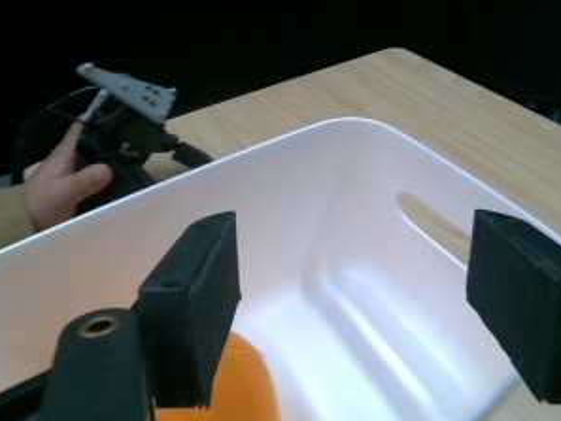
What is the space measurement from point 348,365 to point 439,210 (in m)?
0.14

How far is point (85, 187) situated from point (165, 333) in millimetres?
329

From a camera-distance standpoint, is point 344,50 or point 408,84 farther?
point 344,50

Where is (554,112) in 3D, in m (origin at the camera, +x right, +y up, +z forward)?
(1.151, 0.414, 1.616)

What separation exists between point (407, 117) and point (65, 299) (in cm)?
44.7

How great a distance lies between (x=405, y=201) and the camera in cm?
42.1

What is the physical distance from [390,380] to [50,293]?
0.734ft

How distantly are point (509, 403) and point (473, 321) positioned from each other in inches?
2.27

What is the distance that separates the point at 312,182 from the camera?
0.960 feet

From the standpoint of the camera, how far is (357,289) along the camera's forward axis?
1.124ft

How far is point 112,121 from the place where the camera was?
1.191ft

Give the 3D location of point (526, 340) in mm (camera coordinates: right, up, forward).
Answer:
(47, -25, 74)

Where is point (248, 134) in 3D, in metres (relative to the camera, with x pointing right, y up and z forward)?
(-0.040, 0.098, 0.537)

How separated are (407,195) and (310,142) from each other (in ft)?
0.64

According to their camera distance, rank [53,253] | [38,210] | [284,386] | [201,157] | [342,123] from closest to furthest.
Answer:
1. [53,253]
2. [342,123]
3. [284,386]
4. [38,210]
5. [201,157]

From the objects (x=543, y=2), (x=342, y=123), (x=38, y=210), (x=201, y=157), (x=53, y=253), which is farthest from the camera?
(x=543, y=2)

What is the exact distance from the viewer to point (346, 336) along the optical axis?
317 mm

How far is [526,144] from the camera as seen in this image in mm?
469

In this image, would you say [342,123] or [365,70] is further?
[365,70]

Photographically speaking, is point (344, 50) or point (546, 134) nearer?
point (546, 134)

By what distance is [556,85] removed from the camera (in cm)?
147.0

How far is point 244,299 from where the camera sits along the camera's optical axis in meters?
0.33

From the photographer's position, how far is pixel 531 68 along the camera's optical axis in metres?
1.47
